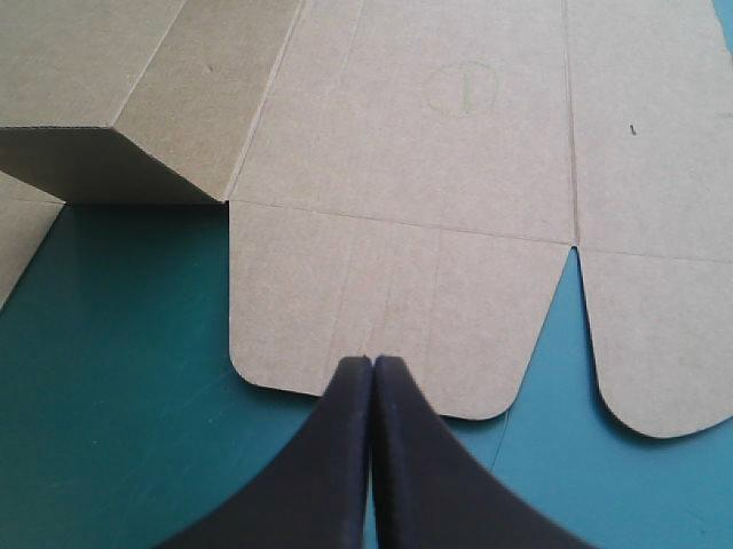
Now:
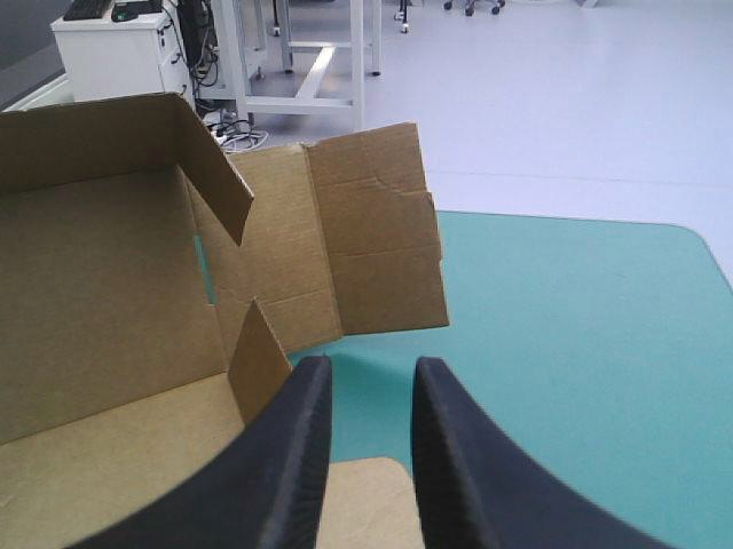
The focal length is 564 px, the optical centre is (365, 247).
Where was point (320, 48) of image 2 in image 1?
out of view
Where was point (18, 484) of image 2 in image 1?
[52, 84]
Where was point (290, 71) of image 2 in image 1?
out of view
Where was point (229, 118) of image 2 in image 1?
out of view
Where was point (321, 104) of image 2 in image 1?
out of view
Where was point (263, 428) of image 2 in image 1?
on the gripper
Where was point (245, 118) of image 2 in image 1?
out of view
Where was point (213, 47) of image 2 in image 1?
out of view
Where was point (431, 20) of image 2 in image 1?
out of view
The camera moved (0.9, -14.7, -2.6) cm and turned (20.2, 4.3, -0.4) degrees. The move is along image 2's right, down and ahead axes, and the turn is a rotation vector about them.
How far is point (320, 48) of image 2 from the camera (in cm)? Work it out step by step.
Match in image 1: out of view, so can't triangulate
Estimated depth ≈ 329.7 cm
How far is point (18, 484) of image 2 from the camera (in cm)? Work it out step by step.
Match in image 1: (52, 84)
Lens distortion: small
With the camera's turn undone = (52, 84) rotated by (-20.2, -4.3, 0.4) degrees = (8, 282)
Disparity in y = 282 − 484 = -202 px
Pixels from centre = 282 − 247 = 35 px
Depth = (focal length × move down − pixels from centre × move ahead) ÷ disparity = (564 × (-14.7) − 35 × (-2.6)) ÷ (-202) = (-8290.8 − (-91)) ÷ (-202) = -8199.8 ÷ (-202) = 40.6 cm
